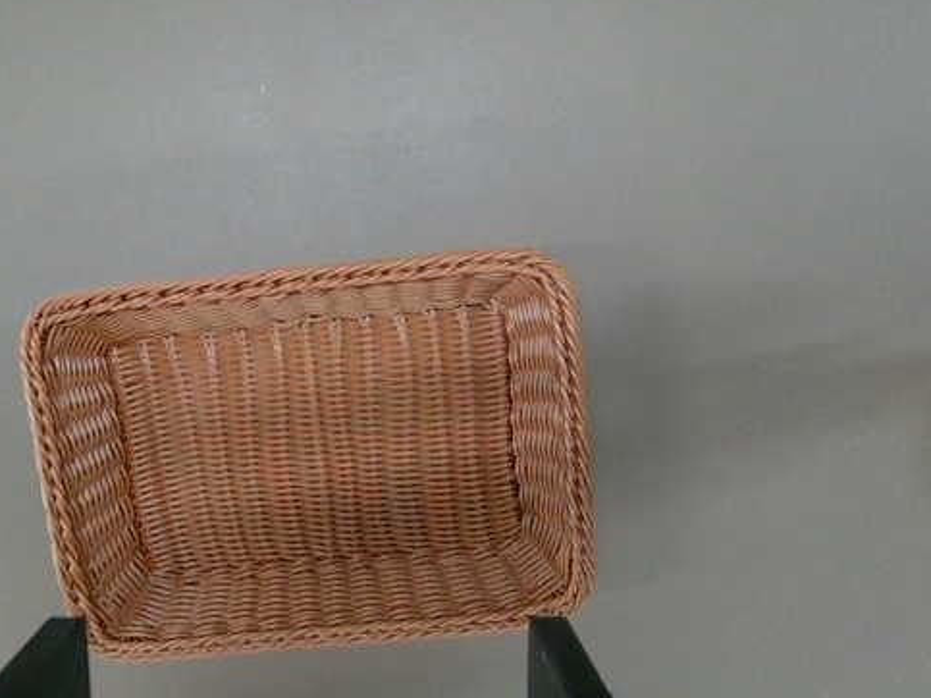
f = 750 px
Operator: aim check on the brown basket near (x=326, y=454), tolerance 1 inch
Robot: No.
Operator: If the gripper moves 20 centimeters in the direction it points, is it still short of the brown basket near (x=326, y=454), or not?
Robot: Yes.
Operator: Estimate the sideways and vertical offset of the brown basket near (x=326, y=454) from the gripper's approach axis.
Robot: 1.1 centimeters left, then 4.1 centimeters down.
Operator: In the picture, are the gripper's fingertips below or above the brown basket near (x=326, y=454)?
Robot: Below.
